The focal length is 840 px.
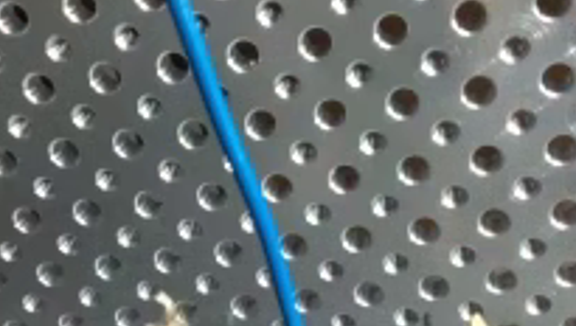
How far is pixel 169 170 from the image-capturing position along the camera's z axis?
254 millimetres

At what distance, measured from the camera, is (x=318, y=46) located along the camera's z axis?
23.0 cm

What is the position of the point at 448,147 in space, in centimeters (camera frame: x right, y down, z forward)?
(4.4, -0.4, 23.4)

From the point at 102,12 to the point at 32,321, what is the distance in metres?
0.112

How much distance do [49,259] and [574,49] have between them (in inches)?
6.66

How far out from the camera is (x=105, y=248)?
0.265 meters

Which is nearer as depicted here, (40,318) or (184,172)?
(184,172)

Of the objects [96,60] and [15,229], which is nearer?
[96,60]

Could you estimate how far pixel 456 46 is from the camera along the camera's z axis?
22.2 centimetres

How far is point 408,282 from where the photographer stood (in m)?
0.255

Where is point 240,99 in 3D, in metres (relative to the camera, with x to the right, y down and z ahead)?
(-0.013, -0.017, 0.237)

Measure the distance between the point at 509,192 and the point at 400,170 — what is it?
31mm

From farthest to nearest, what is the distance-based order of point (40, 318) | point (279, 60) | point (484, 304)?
point (40, 318)
point (484, 304)
point (279, 60)

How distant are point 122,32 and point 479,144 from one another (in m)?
0.102

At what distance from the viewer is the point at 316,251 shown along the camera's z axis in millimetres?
255

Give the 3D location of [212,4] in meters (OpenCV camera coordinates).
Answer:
(-0.020, -0.041, 0.227)

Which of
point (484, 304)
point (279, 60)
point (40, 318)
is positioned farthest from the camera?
point (40, 318)

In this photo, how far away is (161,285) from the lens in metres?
0.269

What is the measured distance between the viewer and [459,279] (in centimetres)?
25.2

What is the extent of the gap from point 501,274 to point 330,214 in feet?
0.182

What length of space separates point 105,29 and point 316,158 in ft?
0.220

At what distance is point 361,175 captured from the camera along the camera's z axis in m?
0.241

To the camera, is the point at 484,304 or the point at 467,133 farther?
the point at 484,304
